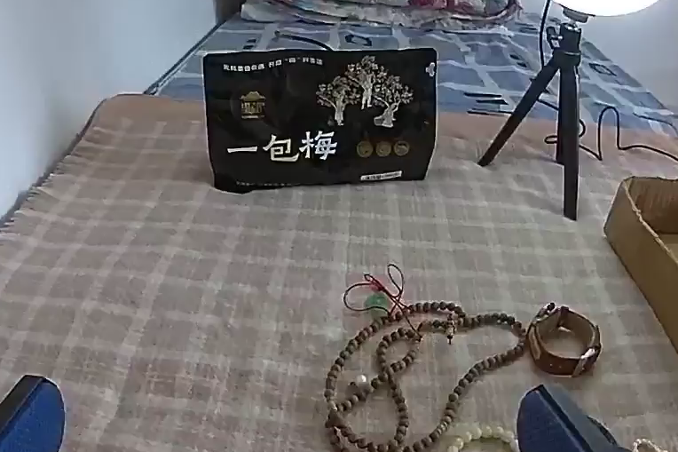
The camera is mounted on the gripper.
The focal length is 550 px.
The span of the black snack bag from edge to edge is 13.7 cm.
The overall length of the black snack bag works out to 23.3 cm.
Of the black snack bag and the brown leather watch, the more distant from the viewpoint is the black snack bag.
